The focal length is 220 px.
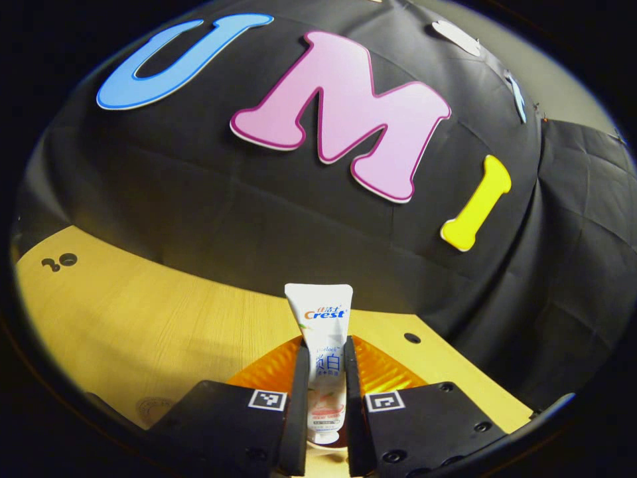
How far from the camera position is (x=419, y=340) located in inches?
18.79

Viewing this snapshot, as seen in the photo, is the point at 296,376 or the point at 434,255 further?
the point at 434,255

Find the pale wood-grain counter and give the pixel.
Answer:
(125, 318)

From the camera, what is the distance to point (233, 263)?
40.5cm

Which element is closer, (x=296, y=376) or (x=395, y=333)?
(x=296, y=376)

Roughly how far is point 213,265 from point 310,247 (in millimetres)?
206

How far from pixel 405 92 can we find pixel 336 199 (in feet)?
0.952

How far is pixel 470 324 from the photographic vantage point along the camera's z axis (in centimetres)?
61.8

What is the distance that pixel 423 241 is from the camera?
45.6 cm

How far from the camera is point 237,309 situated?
383 mm

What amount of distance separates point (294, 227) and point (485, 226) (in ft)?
1.740

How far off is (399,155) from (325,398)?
418mm

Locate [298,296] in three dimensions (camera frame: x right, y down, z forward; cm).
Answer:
(-1.2, 3.6, 11.4)

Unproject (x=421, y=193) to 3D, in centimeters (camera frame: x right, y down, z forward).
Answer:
(21.5, -11.1, 40.1)

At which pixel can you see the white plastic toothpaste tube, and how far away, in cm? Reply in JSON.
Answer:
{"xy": [320, 332], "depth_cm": 11.5}

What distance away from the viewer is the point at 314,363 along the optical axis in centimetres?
11.0

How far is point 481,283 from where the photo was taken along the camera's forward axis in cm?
58.7

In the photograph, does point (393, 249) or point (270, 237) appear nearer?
point (270, 237)

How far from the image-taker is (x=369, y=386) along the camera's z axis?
72mm
